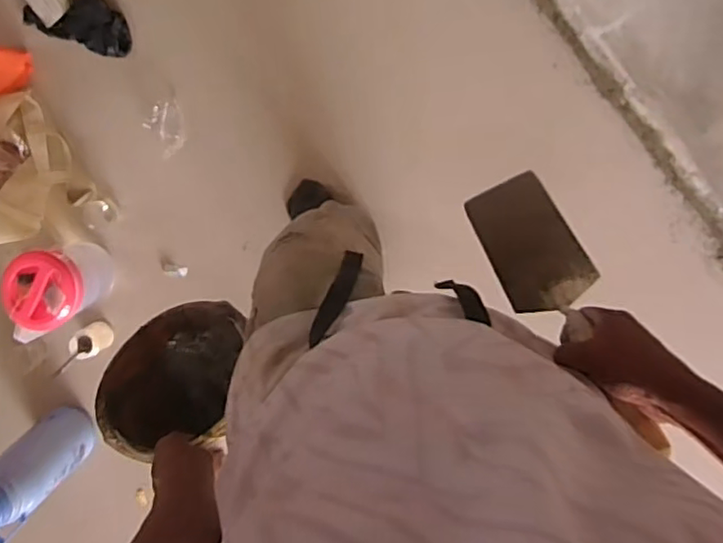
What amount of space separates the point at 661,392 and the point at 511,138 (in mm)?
907

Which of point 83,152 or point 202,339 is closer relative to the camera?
point 202,339

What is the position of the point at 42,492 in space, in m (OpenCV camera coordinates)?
(-0.645, 0.443, 1.184)

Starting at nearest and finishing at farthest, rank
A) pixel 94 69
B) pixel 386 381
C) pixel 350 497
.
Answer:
pixel 350 497
pixel 386 381
pixel 94 69

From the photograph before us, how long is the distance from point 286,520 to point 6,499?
101.0cm

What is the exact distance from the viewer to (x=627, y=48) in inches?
46.68

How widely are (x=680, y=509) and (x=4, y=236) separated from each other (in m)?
1.424

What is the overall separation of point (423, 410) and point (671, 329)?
121.4 centimetres

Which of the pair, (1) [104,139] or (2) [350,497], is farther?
(1) [104,139]

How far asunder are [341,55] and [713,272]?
2.930ft

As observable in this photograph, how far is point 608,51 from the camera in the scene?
123.3 centimetres

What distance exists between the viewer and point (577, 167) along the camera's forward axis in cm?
140.5

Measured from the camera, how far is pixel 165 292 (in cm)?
137.5

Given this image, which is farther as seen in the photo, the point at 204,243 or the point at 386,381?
the point at 204,243

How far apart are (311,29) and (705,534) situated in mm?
1246

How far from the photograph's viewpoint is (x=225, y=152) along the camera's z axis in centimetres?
134.9

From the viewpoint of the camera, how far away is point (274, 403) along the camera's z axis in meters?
0.514

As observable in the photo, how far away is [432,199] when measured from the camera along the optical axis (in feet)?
4.688

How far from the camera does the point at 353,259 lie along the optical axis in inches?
30.65

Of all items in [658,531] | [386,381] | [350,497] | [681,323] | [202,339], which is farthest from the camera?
[681,323]

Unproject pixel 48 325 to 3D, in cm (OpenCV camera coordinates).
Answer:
(-63.1, 11.0, 115.6)

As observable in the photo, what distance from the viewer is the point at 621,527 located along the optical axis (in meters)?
0.309

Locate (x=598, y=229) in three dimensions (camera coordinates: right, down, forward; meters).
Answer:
(0.486, -0.100, 1.434)
